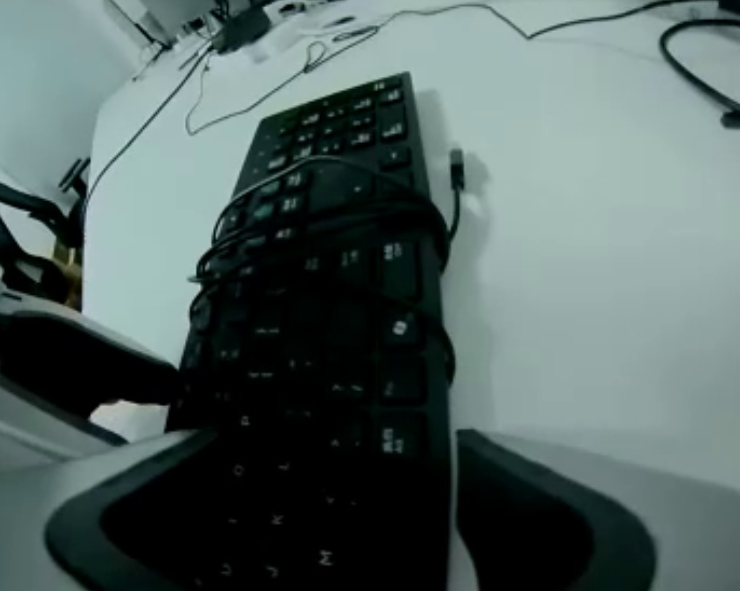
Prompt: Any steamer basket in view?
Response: No

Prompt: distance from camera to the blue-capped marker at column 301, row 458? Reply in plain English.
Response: I can't tell, because I don't see any blue-capped marker.

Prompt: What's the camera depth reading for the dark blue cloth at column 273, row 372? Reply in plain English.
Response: I'd need a view that shows the dark blue cloth, and this one doesn't.

